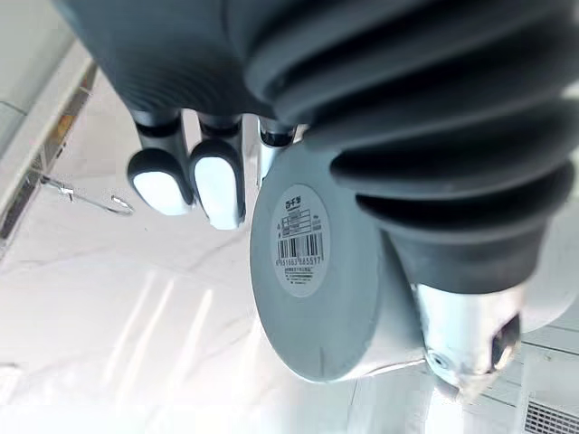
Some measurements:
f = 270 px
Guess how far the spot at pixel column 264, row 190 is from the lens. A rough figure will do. 5 inches.
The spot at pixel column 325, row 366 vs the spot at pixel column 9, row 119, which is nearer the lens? The spot at pixel column 325, row 366.
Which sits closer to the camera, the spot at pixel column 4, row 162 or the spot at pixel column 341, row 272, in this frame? The spot at pixel column 341, row 272.
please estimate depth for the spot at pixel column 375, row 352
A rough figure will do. 3 inches.
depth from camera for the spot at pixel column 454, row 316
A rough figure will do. 3 inches.
